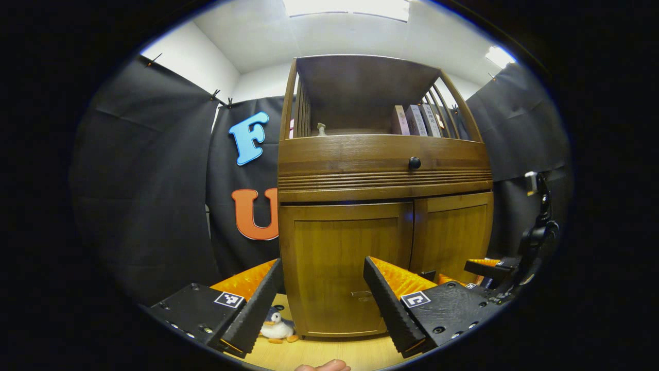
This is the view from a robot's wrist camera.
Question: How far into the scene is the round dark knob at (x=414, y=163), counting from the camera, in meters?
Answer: Approximately 0.284 m

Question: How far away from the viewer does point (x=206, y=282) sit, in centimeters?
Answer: Approximately 53.5 cm

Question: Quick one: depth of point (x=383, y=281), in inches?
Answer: Approximately 3.6 in

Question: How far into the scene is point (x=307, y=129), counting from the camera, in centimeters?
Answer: Approximately 62.4 cm

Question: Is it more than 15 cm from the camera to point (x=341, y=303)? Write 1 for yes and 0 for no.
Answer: 1

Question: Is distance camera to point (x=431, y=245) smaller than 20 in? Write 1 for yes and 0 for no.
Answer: 1

